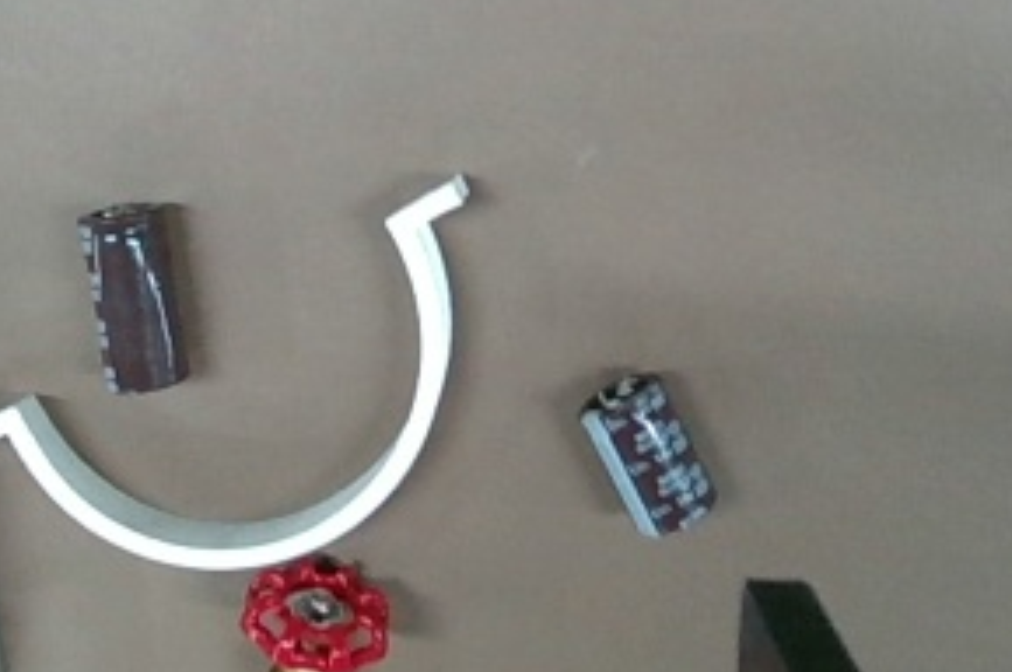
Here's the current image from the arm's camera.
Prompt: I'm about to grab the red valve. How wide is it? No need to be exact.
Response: 2 in

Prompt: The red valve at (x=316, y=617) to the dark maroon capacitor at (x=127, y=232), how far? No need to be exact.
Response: 6 in

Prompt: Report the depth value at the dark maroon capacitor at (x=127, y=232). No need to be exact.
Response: 18 in

